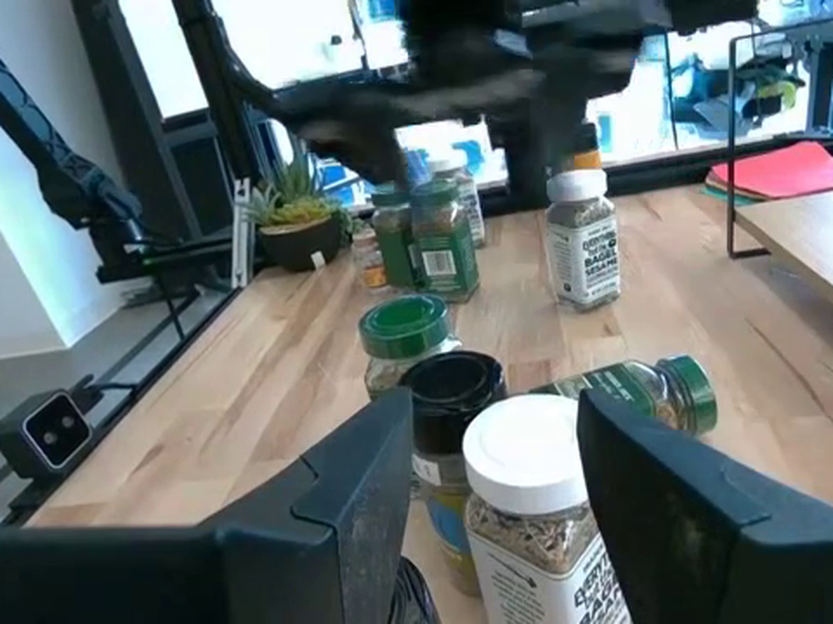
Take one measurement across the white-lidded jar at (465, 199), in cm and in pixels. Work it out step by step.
Actual size ≈ 10.9 cm
Edges: (441, 151), (485, 238)
Size in pixels = √((485 - 441)² + (238 - 151)²) = 97 px
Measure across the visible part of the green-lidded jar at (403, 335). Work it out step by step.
Actual size ≈ 4.2 cm
Edges: (369, 355), (446, 311)
Size in pixels = √((446 - 369)² + (355 - 311)²) = 89 px
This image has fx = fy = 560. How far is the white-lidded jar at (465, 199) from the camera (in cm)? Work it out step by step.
Distance from the camera = focal length · actual size / size in pixels = 560 · 10.9 / 97 = 62.9 cm
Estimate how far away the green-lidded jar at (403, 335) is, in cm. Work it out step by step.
Distance from the camera = focal length · actual size / size in pixels = 560 · 4.2 / 89 = 26.4 cm
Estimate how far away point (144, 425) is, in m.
0.44
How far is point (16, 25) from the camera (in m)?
2.59
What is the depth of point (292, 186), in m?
0.69
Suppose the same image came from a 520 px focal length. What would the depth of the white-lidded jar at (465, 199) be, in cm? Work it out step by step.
Distance from the camera = focal length · actual size / size in pixels = 520 · 10.9 / 97 = 58.4 cm
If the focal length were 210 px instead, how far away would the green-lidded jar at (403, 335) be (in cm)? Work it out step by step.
Distance from the camera = focal length · actual size / size in pixels = 210 · 4.2 / 89 = 9.9 cm
